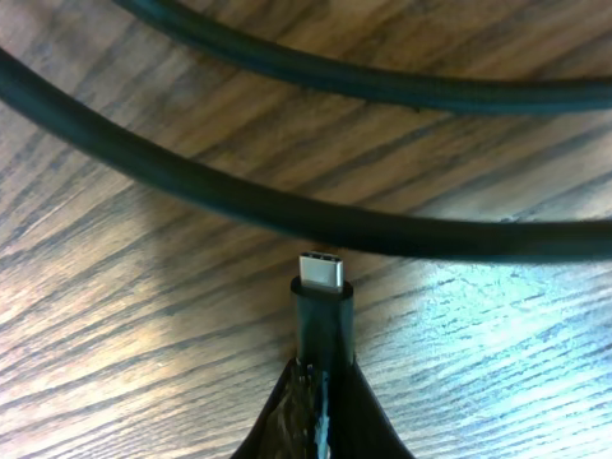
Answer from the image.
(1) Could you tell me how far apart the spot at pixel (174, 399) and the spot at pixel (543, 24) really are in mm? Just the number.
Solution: 115
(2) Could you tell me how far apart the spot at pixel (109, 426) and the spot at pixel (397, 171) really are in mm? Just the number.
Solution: 111
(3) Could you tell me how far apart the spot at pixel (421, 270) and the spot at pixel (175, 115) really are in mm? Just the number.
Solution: 53
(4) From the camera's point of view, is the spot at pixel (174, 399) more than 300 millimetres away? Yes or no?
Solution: No
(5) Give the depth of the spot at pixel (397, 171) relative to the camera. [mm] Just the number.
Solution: 70
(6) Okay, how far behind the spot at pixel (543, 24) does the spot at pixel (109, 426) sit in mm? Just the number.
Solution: 66
